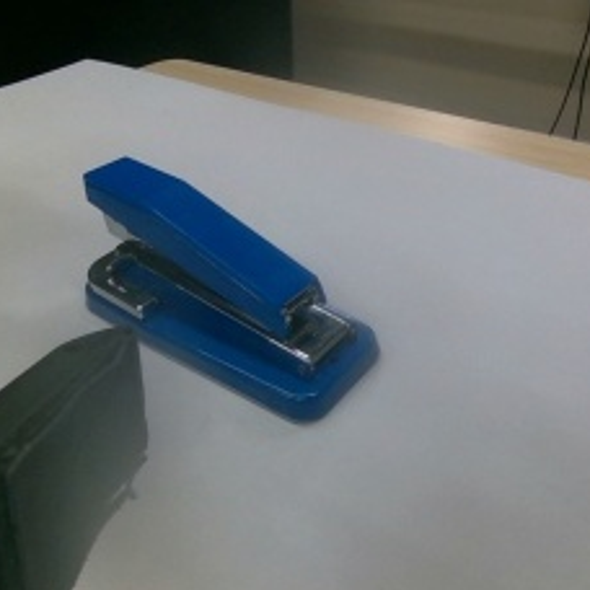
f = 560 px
How much is the width of the stapler at 218,298? Use centimeters. -> Approx. 6 centimetres
please estimate depth for the stapler at 218,298
Use centimeters. -> Approx. 22 centimetres
